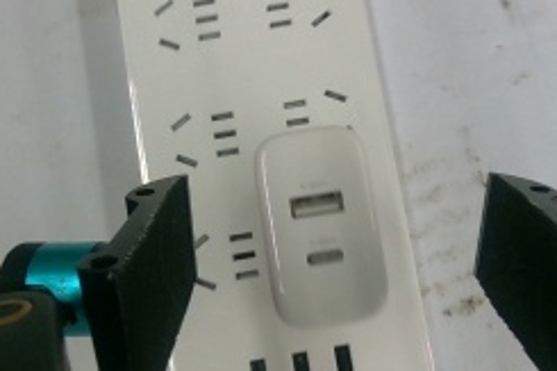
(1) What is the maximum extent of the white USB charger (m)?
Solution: 0.066 metres
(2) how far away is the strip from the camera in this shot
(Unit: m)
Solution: 0.171 metres
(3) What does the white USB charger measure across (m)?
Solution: 0.036 metres
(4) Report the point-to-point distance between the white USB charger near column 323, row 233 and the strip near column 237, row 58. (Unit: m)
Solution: 0.068 metres
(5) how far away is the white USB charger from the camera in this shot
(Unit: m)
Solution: 0.165 metres
